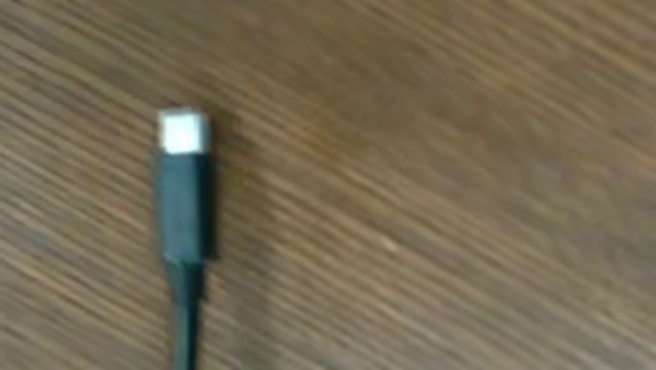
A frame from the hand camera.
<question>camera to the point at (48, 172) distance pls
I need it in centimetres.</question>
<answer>13.6 centimetres.</answer>
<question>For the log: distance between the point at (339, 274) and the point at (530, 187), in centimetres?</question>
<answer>3.6 centimetres.</answer>
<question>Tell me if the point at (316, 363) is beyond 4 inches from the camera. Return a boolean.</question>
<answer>True</answer>
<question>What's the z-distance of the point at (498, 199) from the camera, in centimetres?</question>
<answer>14.2 centimetres.</answer>
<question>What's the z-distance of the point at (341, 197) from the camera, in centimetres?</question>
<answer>14.0 centimetres.</answer>
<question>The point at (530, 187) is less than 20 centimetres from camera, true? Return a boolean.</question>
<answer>True</answer>
